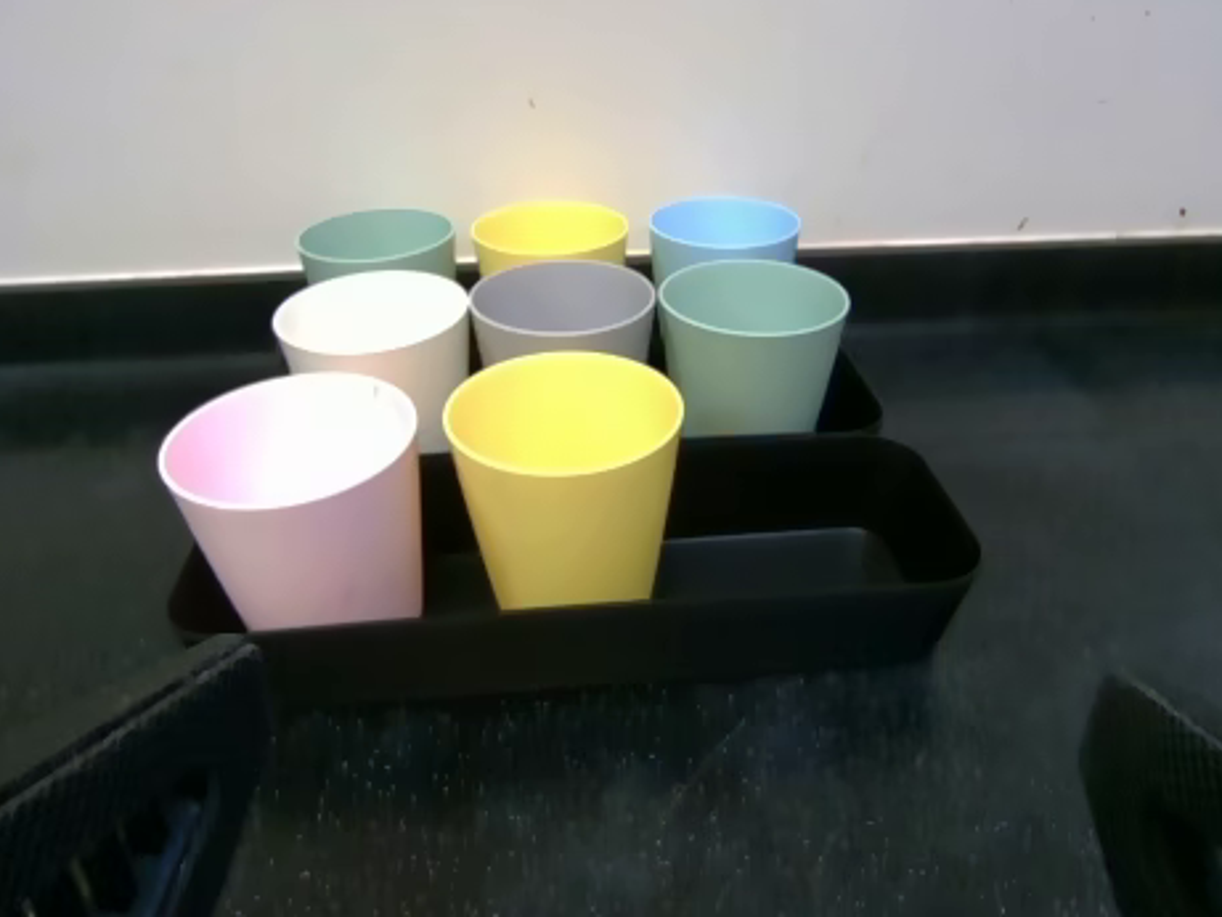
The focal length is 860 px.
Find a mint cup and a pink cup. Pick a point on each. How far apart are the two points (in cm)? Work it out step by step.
Mint cup: at (735, 345), depth: about 31.8 cm
Pink cup: at (287, 457), depth: about 28.7 cm
Difference in the image plane: about 15.9 cm
Depth difference = 31.8 - 28.7 = 3.1 cm
Straight-line distance = sqrt(difference in the image plane^2 + depth difference^2) = sqrt(15.9^2 + 3.1^2) = 16.2 cm
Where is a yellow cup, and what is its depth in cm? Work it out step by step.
Pixel: (563, 417)
Edges: (558, 352), (578, 603)
Apparent size = sqrt((578 - 558)^2 + (603 - 352)^2) = 252 px
Actual size: about 8.7 cm
Distance from the camera = focal length * actual size / apparent size = 860 * 8.7 / 252 = 29.7 cm
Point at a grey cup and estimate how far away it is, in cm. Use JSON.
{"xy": [552, 306], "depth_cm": 38.2}
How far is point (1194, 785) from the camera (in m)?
0.08
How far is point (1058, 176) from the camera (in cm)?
48.9
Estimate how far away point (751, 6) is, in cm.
42.4
